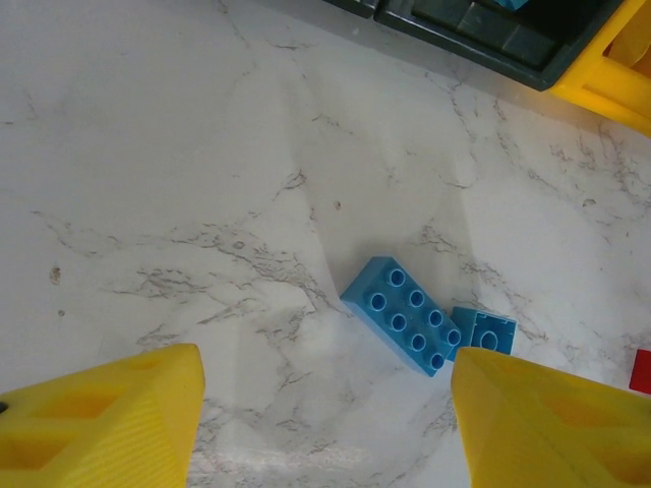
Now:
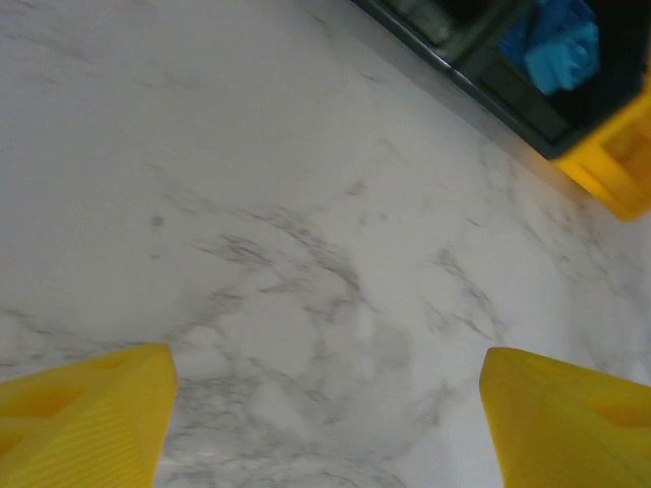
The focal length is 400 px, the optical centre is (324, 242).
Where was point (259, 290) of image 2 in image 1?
[198, 322]
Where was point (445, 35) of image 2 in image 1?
out of view
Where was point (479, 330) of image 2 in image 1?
[491, 310]
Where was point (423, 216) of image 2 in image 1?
[390, 193]
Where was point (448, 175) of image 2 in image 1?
[413, 137]
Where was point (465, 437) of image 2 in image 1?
hidden
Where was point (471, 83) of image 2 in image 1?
[409, 21]
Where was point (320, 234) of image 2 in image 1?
[261, 243]
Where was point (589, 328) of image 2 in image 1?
[640, 277]
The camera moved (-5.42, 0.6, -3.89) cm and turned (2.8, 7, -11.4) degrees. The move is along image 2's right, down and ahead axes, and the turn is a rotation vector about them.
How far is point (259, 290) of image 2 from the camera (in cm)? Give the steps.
Same point in image 1: (198, 322)
Lens distortion: small
Corrected for the turn = (198, 322) rotated by (-2.8, -7, 11.4) degrees = (124, 314)
Parallax in x = 124 - 259 = -135 px
Pixels from centre = 124 - 324 = -200 px
Depth = (focal length * move right - pixels from centre * move ahead) / parallax = (400 * (-5.42) - (-200) * (-3.89)) / (-135) = (-2168 - 778) / (-135) = -2946 / (-135) = 21.8 cm
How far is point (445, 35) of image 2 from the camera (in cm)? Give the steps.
Same point in image 1: out of view, so can't triangulate
Depth by eye: about 22.7 cm
